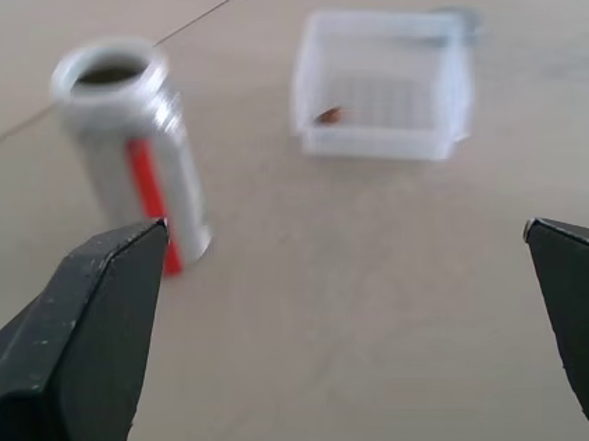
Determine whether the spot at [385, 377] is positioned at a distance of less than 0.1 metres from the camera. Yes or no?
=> no
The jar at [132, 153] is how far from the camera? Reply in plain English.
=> The estimated depth of the jar at [132, 153] from the camera is 0.221 metres.
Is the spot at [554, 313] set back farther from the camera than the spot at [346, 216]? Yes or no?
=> no
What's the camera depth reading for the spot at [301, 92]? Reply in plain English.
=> The photo places the spot at [301, 92] at a depth of 0.316 metres.
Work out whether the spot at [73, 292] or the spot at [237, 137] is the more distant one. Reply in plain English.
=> Comparing how far the spot at [73, 292] and the spot at [237, 137] are from the camera, the farther is the spot at [237, 137].
